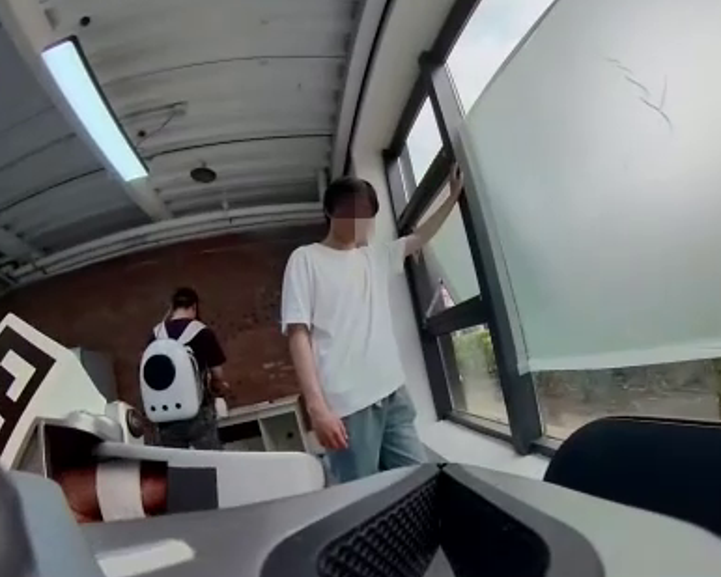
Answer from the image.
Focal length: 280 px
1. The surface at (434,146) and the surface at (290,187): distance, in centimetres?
170.7 centimetres
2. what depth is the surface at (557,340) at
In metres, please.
0.825 metres
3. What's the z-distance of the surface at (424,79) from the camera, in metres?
1.362 metres
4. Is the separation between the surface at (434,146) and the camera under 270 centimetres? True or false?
true
